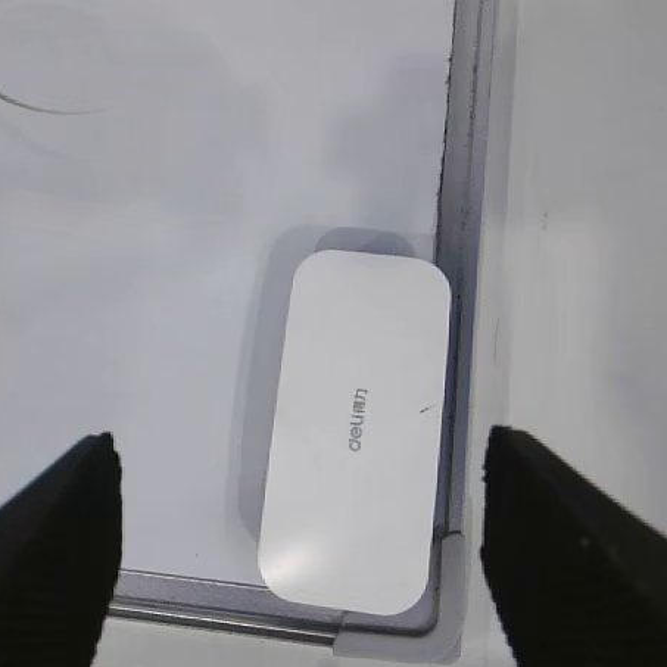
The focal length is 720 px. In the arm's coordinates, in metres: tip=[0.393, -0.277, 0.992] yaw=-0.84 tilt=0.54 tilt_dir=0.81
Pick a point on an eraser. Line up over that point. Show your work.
Eraser: pixel (357, 430)
Spot straight below the gripper: (309, 441)
Offset right in the picture ≈ 0.017 m
Offset up in the picture ≈ 0.004 m
Picture right, in the arm's axes = (cos(yaw), sin(yaw)) = (cos(-0.84), sin(-0.84)) = (0.667, -0.745)
Picture up, in the arm's axes = (-sin(yaw), cos(yaw)) = (0.745, 0.667)
Move = offset right · picture right + offset up · picture up = 0.017 · (0.667, -0.745) + 0.004 · (0.745, 0.667) = (0.014, -0.010) m
Goal = tip + move = (0.393, -0.277) + (0.014, -0.010) = (0.407, -0.287) m
Distance to move = √(0.014² + (-0.010)²) = 0.017 m
Lined up to begin with (within 0.02 m)? 0.017 < 0.02, so yes
